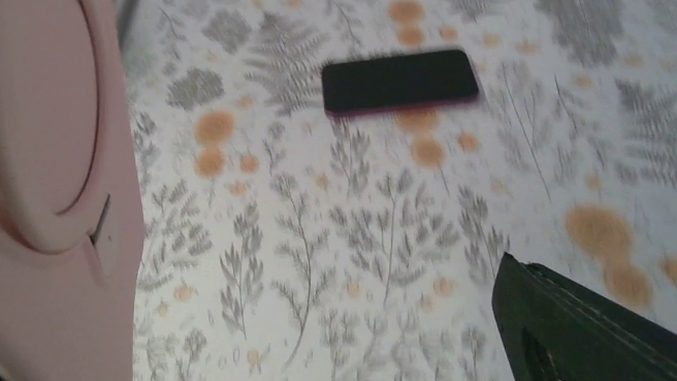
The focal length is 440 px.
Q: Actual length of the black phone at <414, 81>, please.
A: approximately 0.148 metres
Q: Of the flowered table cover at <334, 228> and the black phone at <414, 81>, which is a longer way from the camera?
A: the black phone
